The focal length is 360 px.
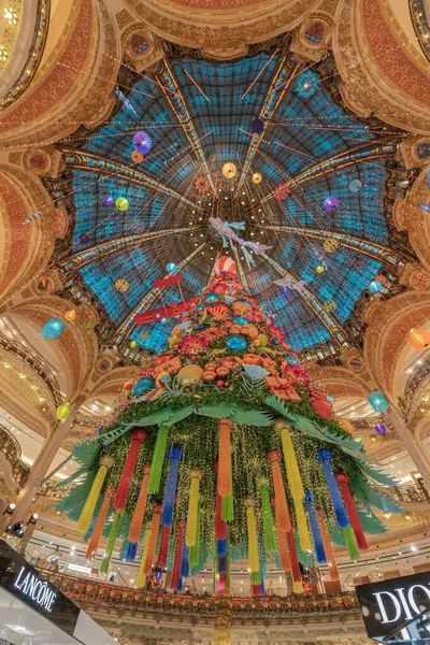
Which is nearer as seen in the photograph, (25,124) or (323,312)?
(25,124)

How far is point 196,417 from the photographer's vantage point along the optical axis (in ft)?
16.7

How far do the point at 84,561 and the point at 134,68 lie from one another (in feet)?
67.9

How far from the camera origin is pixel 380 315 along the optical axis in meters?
16.3

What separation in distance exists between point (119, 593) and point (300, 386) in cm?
1222

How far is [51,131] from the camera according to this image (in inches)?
436

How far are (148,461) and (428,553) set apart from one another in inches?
616

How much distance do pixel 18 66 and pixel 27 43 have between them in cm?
54

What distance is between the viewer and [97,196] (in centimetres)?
1530

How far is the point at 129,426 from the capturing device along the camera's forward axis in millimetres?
4750

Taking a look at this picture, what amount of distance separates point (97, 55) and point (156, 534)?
12.5m

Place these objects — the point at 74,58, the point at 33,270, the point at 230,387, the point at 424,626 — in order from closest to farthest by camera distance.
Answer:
the point at 424,626 → the point at 230,387 → the point at 74,58 → the point at 33,270

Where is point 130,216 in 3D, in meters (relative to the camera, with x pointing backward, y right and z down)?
(-17.05, -4.04, -5.07)

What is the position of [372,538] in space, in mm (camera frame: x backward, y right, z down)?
(-15867, 7019, 9607)

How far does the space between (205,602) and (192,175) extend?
17102 millimetres

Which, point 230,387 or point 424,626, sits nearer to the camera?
point 424,626

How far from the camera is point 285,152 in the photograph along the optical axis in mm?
15227

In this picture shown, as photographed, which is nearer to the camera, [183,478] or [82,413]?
[183,478]

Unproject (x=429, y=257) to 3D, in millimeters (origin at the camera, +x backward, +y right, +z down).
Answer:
(-13445, 8100, -2456)

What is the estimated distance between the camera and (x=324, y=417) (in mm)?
4910

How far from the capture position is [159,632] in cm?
1216

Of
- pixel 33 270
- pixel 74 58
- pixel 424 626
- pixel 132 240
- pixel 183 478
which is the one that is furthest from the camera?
pixel 132 240

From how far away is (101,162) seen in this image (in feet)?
46.0
